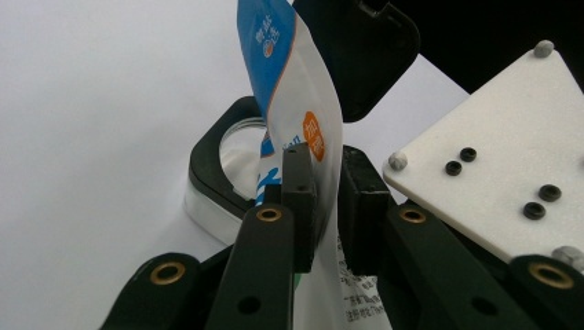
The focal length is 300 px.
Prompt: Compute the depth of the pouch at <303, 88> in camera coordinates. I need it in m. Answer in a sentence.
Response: The depth of the pouch at <303, 88> is 0.107m.

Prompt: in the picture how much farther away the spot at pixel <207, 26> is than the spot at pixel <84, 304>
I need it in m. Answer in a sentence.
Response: The difference in camera distance, the spot at pixel <207, 26> minus the spot at pixel <84, 304>, is 0.138m.

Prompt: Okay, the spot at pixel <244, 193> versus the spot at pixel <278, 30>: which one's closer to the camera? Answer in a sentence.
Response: Comparing the spot at pixel <244, 193> with the spot at pixel <278, 30>, the nearer to the camera is the spot at pixel <278, 30>.

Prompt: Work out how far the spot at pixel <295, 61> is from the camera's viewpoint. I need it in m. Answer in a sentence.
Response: The spot at pixel <295, 61> sits 0.108m from the camera.

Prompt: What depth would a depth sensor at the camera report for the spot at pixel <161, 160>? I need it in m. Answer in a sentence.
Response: Seen from the camera, the spot at pixel <161, 160> lies at a depth of 0.239m.

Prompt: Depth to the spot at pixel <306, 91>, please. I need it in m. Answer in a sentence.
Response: The range from the camera to the spot at pixel <306, 91> is 0.106m.

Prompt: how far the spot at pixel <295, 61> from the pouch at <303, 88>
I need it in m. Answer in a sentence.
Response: The distance from the spot at pixel <295, 61> to the pouch at <303, 88> is 0.011m.

